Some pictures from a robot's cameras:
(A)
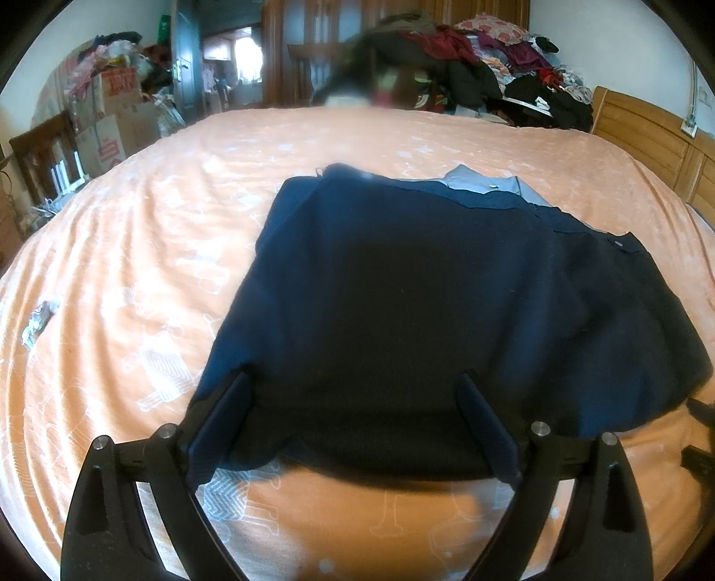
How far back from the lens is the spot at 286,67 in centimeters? roughly 135.7 centimetres
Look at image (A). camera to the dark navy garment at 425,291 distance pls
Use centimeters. roughly 13.7 centimetres
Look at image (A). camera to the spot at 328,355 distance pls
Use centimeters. roughly 11.5 centimetres
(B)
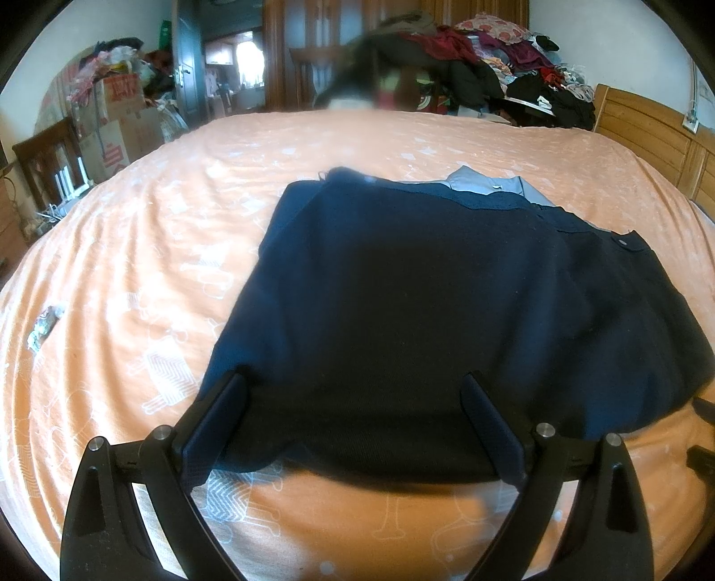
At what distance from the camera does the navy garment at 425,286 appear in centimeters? roughly 17.8 centimetres
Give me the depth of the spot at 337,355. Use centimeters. roughly 13.7 centimetres
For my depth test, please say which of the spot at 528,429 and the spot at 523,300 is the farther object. the spot at 523,300
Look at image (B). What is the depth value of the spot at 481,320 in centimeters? roughly 15.8 centimetres
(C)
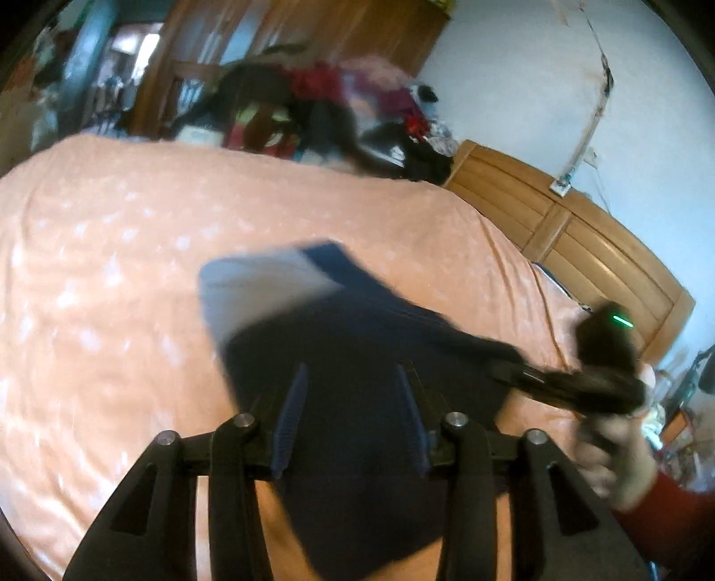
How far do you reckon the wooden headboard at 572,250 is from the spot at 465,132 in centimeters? roughly 99.7 centimetres
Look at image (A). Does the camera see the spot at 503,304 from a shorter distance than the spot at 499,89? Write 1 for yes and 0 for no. 1
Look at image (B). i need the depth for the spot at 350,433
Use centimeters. roughly 10.0 centimetres
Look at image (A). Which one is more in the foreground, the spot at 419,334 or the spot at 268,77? the spot at 419,334
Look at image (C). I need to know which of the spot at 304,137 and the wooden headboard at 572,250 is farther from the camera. the spot at 304,137
